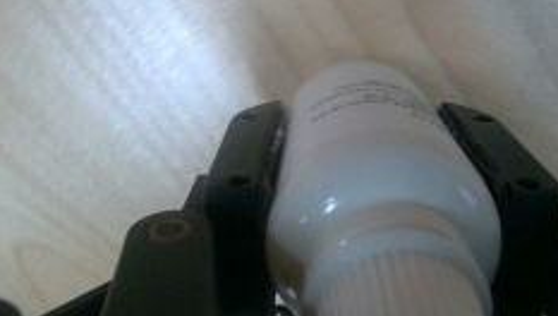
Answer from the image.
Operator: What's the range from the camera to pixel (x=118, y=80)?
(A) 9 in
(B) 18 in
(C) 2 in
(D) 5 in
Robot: D
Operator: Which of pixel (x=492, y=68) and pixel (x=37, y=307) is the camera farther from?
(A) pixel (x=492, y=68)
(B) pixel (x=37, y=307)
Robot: B
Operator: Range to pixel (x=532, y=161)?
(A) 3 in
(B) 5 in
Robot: A
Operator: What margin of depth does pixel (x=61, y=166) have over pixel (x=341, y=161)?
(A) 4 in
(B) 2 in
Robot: B
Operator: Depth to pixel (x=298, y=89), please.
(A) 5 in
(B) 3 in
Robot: A
